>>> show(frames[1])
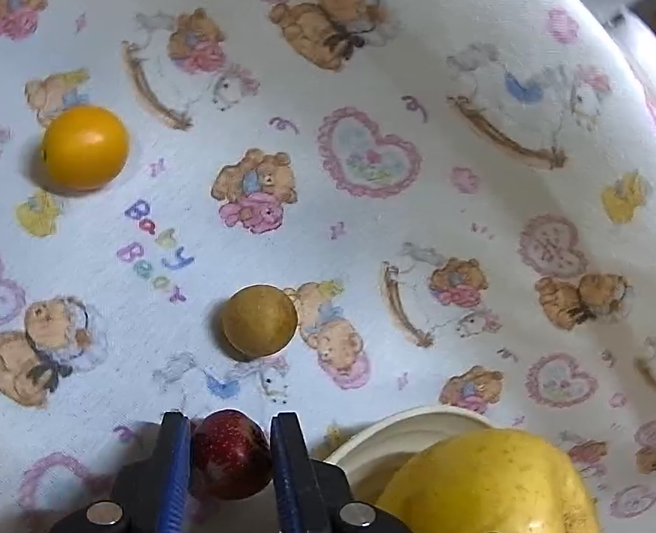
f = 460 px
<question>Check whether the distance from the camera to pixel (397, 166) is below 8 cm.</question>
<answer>No</answer>
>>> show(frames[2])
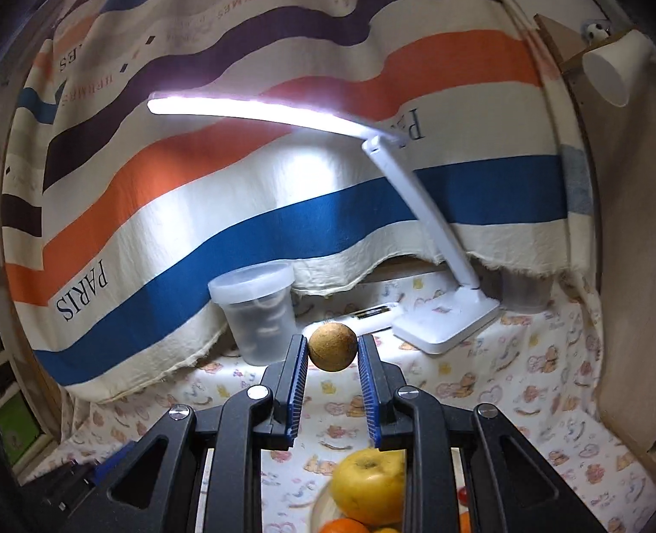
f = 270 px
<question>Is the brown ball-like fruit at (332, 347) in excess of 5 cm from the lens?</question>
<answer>Yes</answer>
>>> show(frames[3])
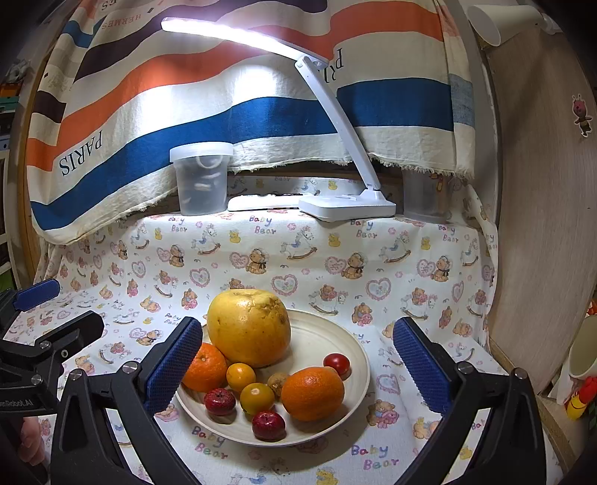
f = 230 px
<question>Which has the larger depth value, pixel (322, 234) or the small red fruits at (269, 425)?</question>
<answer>pixel (322, 234)</answer>
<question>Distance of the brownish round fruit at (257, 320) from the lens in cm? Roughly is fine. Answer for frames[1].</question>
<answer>14</answer>
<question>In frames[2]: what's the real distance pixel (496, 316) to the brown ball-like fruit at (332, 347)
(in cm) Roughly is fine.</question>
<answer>27</answer>
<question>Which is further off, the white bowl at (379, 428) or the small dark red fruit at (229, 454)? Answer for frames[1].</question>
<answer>white bowl</answer>
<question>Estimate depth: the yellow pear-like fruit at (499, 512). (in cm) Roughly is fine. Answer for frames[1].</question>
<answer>10</answer>
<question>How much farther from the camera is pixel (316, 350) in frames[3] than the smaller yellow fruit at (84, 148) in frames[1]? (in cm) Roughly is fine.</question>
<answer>12</answer>
